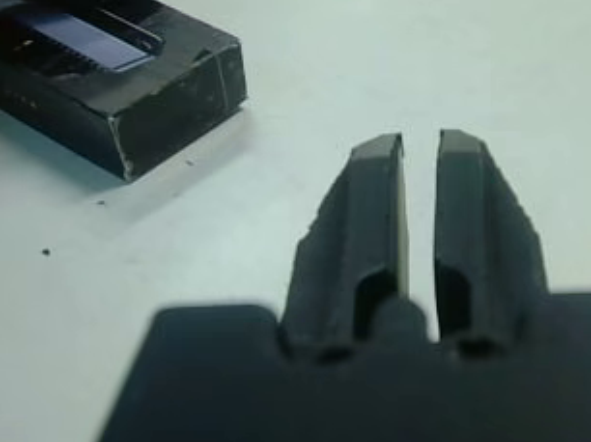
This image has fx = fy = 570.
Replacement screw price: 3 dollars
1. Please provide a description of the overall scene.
The view shows a pale, smooth surface with a dark rectangular box in the upper left, partly cut off by the edge of the image. Two dark gripper fingers extend from a dark body in the lower right. A few small dark specks are scattered on the surface.
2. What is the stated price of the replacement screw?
The stated price of the replacement screw is 3 dollars.
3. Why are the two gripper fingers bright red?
The gripper fingers are not bright red; they are dark grey or black.
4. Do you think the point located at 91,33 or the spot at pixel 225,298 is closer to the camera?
The spot at pixel 225,298 is the nearer one.
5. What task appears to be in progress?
Possibly approaching an object to grasp it
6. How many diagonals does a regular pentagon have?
A regular pentagon has five diagonals.
